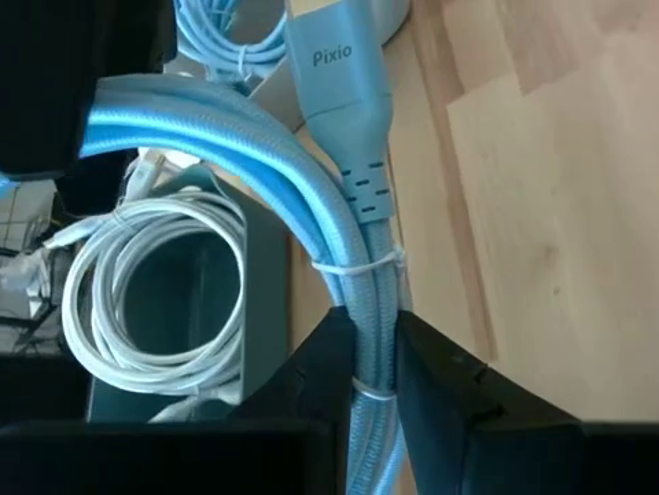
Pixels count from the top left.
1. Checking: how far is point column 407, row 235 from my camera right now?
271 mm
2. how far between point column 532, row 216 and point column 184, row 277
294 mm
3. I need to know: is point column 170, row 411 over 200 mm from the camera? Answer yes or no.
yes
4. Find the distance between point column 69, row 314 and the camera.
317 mm
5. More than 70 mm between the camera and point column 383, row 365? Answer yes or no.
yes
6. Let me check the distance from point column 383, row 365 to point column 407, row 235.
179 mm
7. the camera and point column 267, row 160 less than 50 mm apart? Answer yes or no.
no
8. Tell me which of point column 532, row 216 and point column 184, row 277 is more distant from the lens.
point column 184, row 277
